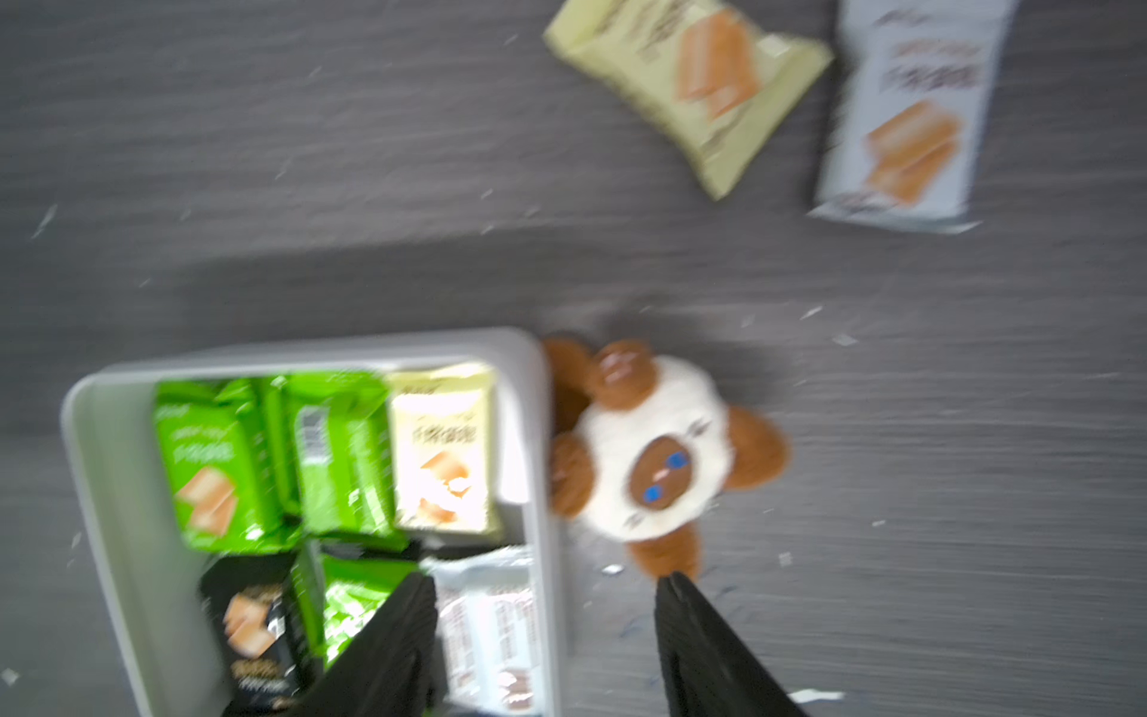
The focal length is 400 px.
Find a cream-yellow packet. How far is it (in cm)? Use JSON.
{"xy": [711, 78], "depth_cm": 14.7}
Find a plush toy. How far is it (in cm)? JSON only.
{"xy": [655, 444], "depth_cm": 15.1}
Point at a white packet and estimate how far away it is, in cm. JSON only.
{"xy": [917, 48], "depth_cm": 14.0}
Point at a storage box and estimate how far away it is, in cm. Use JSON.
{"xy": [149, 569], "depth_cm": 17.6}
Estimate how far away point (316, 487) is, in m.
0.19
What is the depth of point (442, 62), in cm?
17.3
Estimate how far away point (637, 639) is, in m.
0.21
